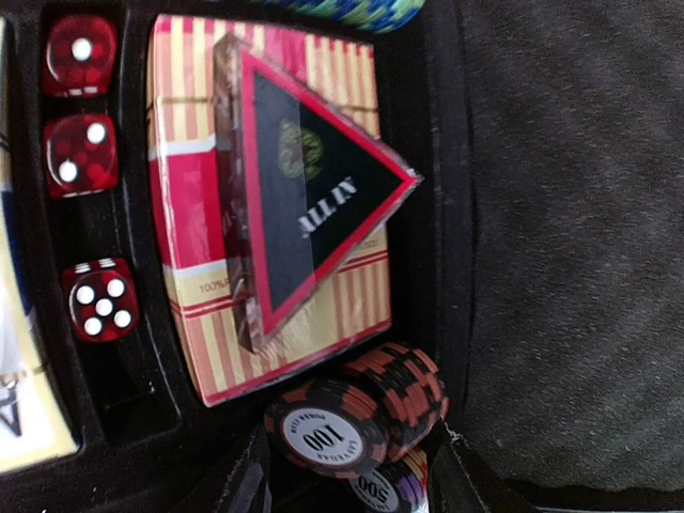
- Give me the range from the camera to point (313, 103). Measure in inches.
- 3.0in
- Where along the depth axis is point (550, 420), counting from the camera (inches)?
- 5.0in
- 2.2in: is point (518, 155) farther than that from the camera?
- Yes
